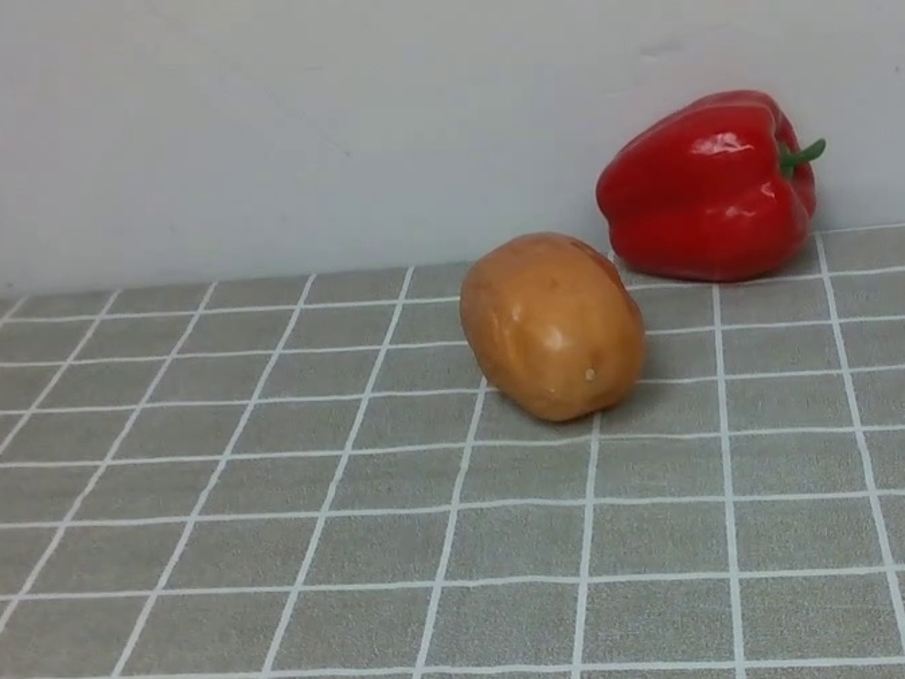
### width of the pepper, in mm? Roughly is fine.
Side to side, the width of the pepper is about 87 millimetres.

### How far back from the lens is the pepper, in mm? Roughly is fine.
Measured from the camera, the pepper is 481 millimetres away.

